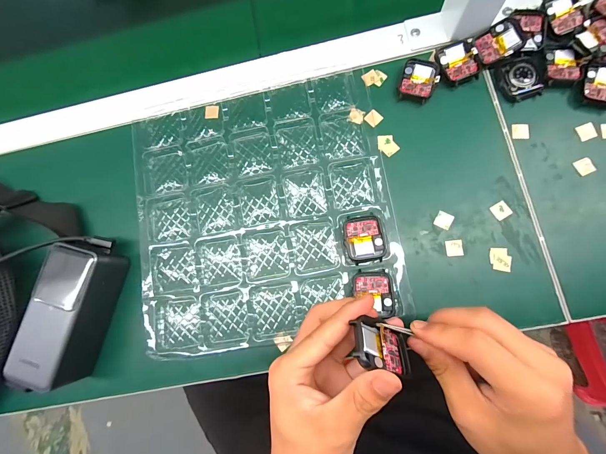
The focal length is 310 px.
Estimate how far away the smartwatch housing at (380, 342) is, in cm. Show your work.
Edge pixels: (350, 355), (408, 355)
True size ~ 4.0 cm
Size in pixels = 408 - 350 = 58 px
Depth = focal length * true size / size in pixels = 310 * 4.0 / 58 = 21.4 cm
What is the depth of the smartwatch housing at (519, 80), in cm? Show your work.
Edge pixels: (493, 77), (545, 77)
True size ~ 5.3 cm
Size in pixels = 545 - 493 = 52 px
Depth = focal length * true size / size in pixels = 310 * 5.3 / 52 = 31.6 cm
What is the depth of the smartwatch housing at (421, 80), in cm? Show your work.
Edge pixels: (423, 60), (415, 99)
True size ~ 4.3 cm
Size in pixels = sqrt((423 - 415)**2 + (99 - 60)**2) = 40 px
Depth = focal length * true size / size in pixels = 310 * 4.3 / 40 = 33.3 cm
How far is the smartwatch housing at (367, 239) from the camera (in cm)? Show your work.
Edge pixels: (359, 216), (368, 261)
True size ~ 4.6 cm
Size in pixels = sqrt((368 - 359)**2 + (261 - 216)**2) = 46 px
Depth = focal length * true size / size in pixels = 310 * 4.6 / 46 = 31.0 cm
